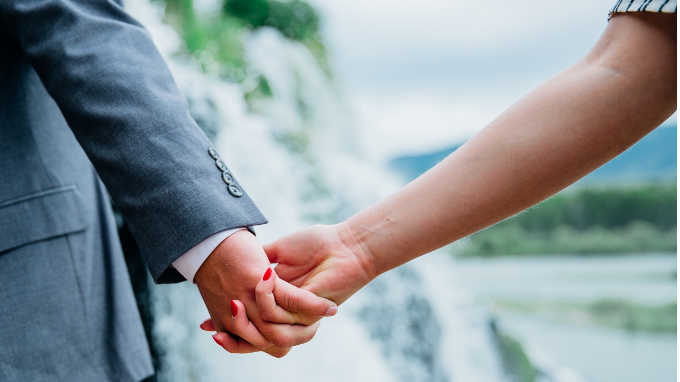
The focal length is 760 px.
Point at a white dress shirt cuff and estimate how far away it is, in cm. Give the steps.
Pixel: (201, 253)
Opposite edges: (179, 272), (243, 227)
Size in the image = sqrt((243 - 179)^2 + (272 - 227)^2) = 78 px
True size: about 8.8 cm
Depth = focal length * true size / size in the image = 760 * 8.8 / 78 = 85.7 cm
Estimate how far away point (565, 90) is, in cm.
82.1
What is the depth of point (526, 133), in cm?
83.2
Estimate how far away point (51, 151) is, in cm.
91.0
